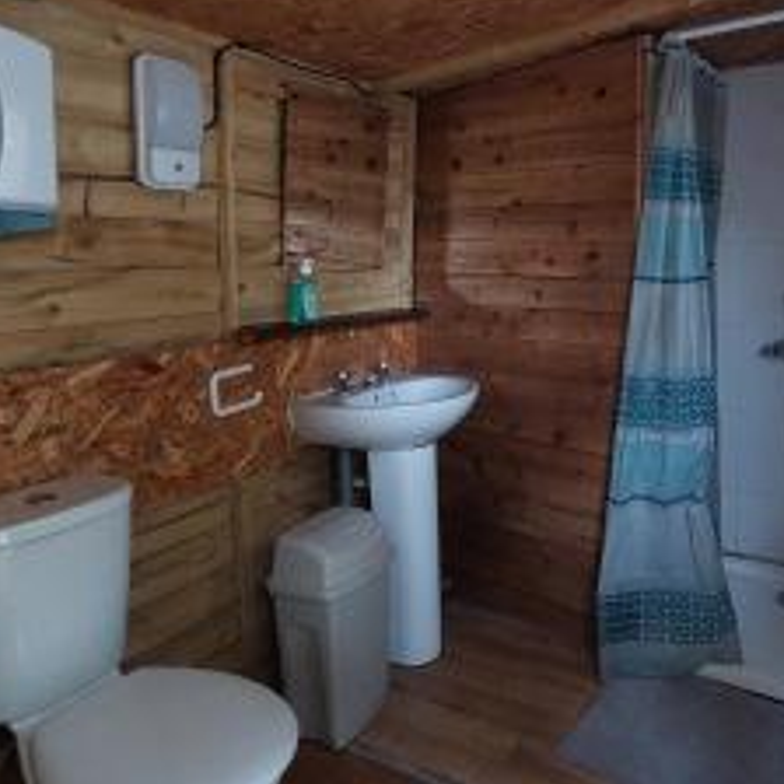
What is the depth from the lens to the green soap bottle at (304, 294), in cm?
227.3
